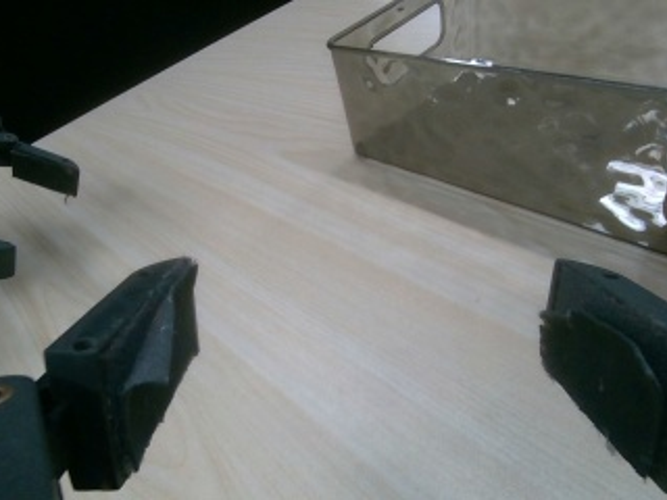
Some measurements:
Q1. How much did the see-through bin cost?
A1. Can't tell from the photo.

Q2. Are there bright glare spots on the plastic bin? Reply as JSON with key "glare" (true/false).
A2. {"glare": true}

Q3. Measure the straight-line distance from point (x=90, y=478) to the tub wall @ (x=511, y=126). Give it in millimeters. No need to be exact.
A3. 206 millimeters

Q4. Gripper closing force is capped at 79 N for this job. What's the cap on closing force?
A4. The closing force is capped at 79 N.

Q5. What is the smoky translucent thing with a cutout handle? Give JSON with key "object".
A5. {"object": "plastic storage bin"}

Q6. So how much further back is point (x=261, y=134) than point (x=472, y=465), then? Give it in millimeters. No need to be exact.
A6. 204 millimeters

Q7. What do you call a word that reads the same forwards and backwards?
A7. It's called a palindrome.

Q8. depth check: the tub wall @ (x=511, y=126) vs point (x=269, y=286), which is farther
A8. Point (x=269, y=286)

